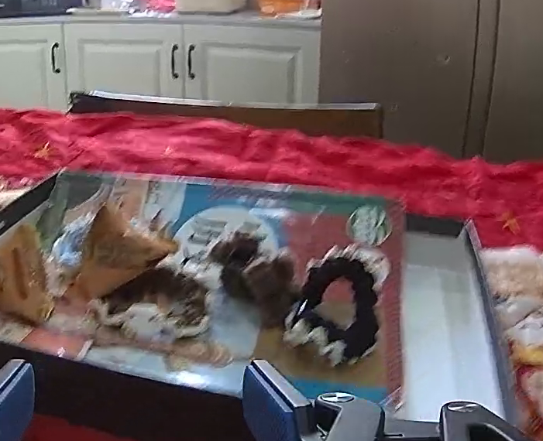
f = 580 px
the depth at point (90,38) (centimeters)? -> 183.2 cm
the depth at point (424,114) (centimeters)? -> 140.4 cm
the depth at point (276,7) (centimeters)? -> 184.4 cm
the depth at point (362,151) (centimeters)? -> 62.5 cm
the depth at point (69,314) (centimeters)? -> 31.6 cm
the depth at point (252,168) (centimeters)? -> 54.7 cm
